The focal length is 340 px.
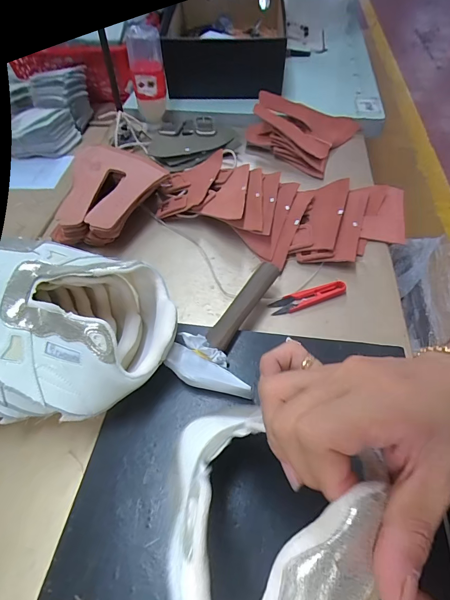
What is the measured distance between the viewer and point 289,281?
462 mm

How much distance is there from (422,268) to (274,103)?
458 millimetres

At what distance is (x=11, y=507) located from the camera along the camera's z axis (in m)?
0.319

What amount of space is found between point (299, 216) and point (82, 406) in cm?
38.0

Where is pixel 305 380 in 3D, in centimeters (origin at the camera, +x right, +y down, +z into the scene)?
(4.1, 4.1, 17.3)

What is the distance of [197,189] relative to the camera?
0.576 m

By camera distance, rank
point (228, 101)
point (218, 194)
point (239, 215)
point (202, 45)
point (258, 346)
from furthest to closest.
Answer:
point (228, 101) > point (202, 45) > point (218, 194) > point (239, 215) > point (258, 346)

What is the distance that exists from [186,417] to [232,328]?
0.344ft

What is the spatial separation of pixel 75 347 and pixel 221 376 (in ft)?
0.445

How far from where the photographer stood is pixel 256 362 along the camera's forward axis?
1.213 feet

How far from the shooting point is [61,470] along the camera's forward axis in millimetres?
333

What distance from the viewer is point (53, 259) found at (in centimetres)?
33.9

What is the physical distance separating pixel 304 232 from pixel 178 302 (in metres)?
0.207

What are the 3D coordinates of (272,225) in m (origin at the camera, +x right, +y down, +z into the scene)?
(0.068, -0.108, 0.494)

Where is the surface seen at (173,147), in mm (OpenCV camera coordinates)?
(-97, -287, 642)

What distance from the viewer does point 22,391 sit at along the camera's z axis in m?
0.292

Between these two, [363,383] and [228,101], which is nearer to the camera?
[363,383]

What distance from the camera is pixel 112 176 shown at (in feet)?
1.740

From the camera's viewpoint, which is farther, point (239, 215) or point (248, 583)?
point (239, 215)

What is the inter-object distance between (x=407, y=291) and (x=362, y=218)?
28.9 centimetres

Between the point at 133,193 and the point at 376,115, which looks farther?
the point at 376,115

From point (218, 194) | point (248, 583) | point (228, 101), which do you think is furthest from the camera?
point (228, 101)

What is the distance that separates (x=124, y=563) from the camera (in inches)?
10.53
